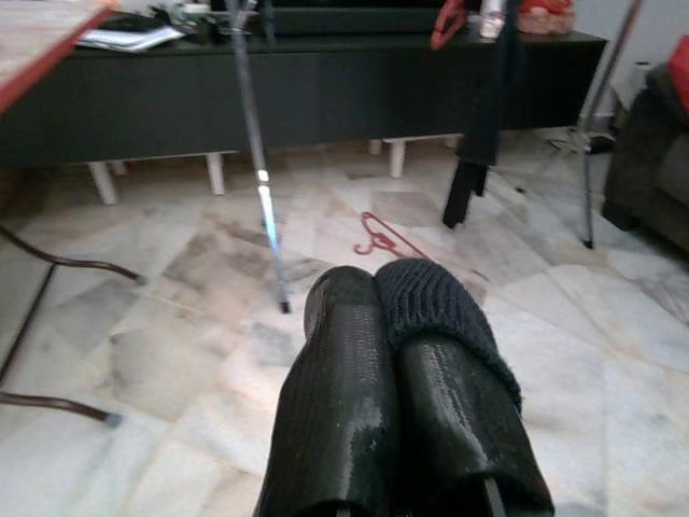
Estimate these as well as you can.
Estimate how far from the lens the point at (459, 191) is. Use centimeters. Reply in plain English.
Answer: Along the camera's viewing axis, the point at (459, 191) is 132.2 cm out.
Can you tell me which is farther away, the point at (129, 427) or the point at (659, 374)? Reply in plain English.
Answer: Ranking the point at (129, 427) and the point at (659, 374) by depth, the farther comes out as the point at (659, 374).
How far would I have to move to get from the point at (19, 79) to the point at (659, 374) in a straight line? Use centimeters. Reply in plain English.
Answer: Measured in 3D, the distance from the point at (19, 79) to the point at (659, 374) is 138.9 cm.
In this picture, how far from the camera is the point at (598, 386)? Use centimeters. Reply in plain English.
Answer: From where the picture was taken, the point at (598, 386) is about 101.9 cm away.
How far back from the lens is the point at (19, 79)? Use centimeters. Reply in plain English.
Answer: The photo places the point at (19, 79) at a depth of 59.4 cm.
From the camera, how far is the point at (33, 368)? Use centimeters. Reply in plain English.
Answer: The z-distance from the camera to the point at (33, 368) is 100.1 cm.
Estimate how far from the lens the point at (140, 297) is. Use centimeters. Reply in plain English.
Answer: From the lens, the point at (140, 297) is about 119.9 cm away.
